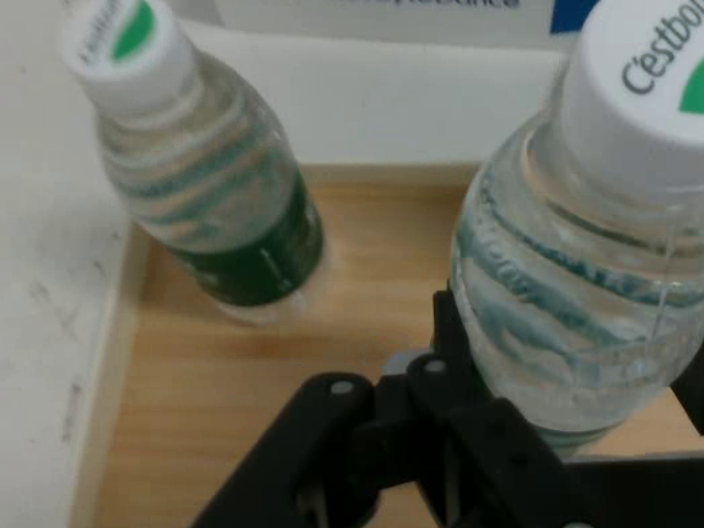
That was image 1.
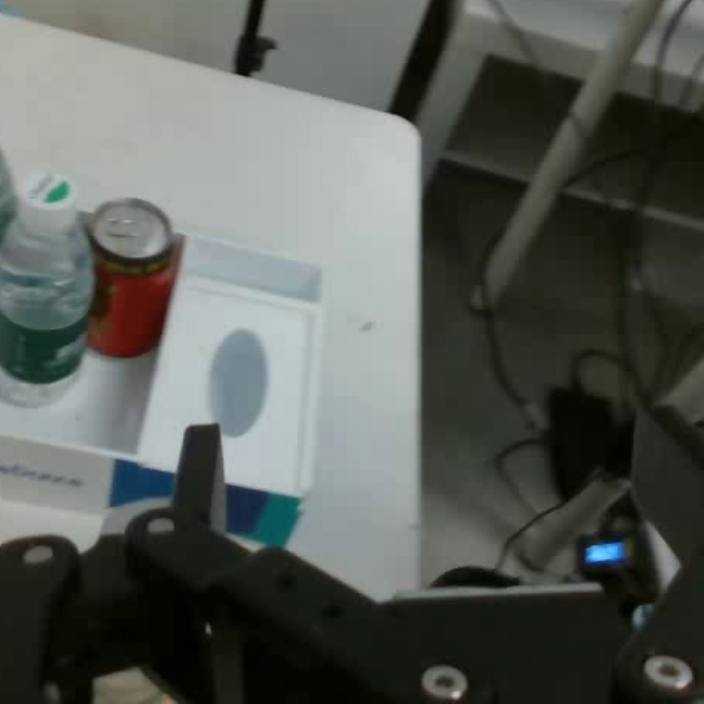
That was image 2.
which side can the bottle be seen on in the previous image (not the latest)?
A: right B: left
B
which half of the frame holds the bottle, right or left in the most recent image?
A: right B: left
B
